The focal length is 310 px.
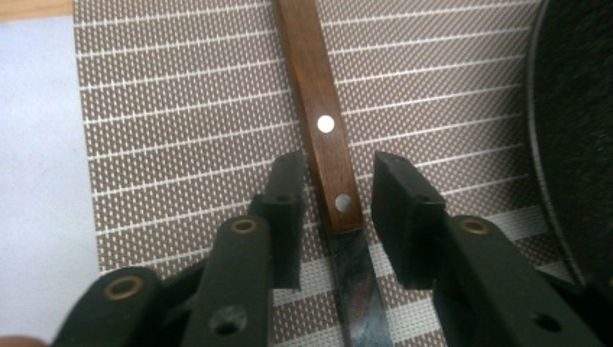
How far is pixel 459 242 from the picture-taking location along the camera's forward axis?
0.198 feet

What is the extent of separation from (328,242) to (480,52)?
10.4cm

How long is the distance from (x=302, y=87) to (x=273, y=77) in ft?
0.059

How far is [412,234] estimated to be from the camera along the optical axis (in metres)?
0.071

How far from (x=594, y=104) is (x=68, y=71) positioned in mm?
199

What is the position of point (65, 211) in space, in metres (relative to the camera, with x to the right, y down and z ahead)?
(-0.079, 0.013, 0.103)

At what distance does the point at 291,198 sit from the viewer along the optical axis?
0.244 ft

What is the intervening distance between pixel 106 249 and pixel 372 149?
0.098 m

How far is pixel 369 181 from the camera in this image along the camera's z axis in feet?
0.386

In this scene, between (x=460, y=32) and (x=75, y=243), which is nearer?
(x=75, y=243)

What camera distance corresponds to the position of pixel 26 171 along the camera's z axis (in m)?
0.104

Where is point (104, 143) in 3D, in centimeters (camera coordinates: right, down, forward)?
(-7.0, -1.0, 10.8)

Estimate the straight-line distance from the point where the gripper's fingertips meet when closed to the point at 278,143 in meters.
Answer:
0.024

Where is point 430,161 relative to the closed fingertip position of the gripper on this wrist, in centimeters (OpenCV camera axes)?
(3.8, -0.7, 1.0)

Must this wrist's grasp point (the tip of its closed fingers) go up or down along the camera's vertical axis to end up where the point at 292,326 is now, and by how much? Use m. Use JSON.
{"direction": "down", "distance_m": 0.049}

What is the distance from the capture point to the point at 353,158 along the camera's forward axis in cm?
11.8

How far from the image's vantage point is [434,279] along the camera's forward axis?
0.072 meters

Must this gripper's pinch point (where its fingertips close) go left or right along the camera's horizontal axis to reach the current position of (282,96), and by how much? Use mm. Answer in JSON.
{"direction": "left", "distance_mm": 19}

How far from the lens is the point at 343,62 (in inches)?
4.94

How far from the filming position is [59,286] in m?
0.098

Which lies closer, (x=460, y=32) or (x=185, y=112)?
(x=185, y=112)

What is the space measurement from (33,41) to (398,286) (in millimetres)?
158

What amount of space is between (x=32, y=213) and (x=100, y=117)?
38 mm

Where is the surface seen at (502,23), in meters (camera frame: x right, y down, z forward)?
(0.087, -0.067, 0.138)
